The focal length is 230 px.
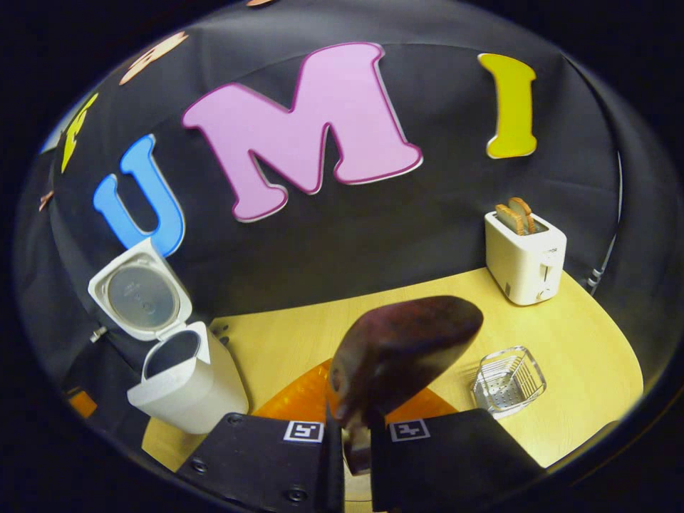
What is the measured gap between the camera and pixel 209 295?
57.7 centimetres

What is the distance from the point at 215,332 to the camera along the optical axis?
660 millimetres

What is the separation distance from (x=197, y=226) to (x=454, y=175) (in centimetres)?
54.0

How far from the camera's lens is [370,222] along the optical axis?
45.1 cm

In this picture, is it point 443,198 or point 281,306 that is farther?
point 281,306

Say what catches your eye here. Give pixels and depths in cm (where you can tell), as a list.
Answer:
- wooden spoon (399,353): 5.2 cm
- white toaster (524,261): 33.0 cm
- wooden tabletop (572,343)
- wire chopstick holder (507,380)

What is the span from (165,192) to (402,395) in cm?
51.6

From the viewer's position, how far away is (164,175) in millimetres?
325

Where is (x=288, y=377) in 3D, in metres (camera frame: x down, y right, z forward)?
(0.296, -0.118, 0.427)

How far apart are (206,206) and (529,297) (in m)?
0.684

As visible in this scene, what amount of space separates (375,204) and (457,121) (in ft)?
0.814

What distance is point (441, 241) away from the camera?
494 millimetres

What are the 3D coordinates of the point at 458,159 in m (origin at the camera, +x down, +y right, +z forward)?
(-0.214, 0.223, 0.368)

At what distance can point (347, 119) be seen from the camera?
302 mm

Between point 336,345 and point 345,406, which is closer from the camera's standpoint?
point 345,406

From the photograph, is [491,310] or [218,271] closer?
[491,310]

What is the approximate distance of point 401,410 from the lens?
0.246 feet

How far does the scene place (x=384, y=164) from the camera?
35.8 centimetres
